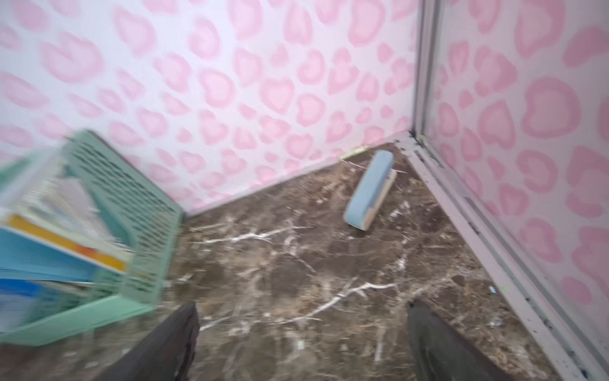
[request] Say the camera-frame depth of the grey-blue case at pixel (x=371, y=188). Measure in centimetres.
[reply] 39.3
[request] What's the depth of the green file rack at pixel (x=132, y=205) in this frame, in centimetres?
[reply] 47.9
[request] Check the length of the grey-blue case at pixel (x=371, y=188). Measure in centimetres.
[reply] 15.1
